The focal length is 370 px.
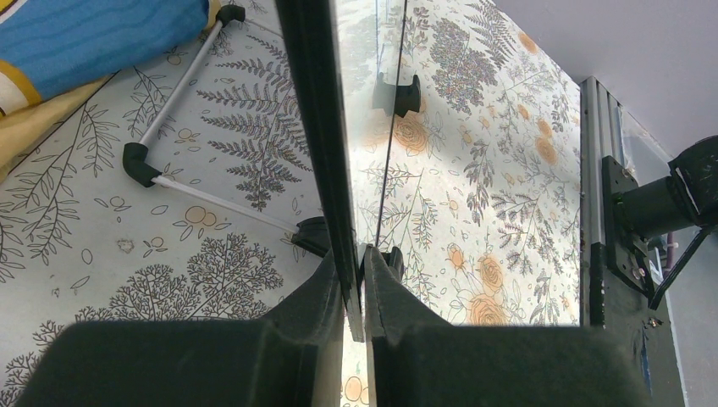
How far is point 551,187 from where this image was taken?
1.358 ft

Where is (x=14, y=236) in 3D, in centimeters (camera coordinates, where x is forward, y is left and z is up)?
(15.8, 15.2, -1.3)

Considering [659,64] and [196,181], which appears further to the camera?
[659,64]

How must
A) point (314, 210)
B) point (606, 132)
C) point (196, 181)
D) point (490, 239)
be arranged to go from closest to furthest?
point (196, 181), point (314, 210), point (490, 239), point (606, 132)

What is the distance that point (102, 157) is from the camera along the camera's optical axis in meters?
0.189

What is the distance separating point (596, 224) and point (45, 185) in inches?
19.68

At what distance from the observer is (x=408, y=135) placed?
0.322 meters

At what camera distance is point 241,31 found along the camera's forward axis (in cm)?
27.2

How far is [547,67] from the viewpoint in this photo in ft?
1.835

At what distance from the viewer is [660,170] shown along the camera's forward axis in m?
0.629

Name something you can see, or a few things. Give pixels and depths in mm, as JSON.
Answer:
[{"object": "whiteboard", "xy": [315, 127], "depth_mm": 58}]

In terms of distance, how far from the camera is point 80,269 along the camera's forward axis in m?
0.165

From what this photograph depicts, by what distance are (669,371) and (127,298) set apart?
490 millimetres

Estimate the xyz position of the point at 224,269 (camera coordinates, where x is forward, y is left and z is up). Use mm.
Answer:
(197, 74, -33)

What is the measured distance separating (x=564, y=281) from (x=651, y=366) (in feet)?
0.416

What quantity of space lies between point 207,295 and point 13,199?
0.095 m

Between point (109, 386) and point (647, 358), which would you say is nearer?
point (109, 386)

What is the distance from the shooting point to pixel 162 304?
176 mm
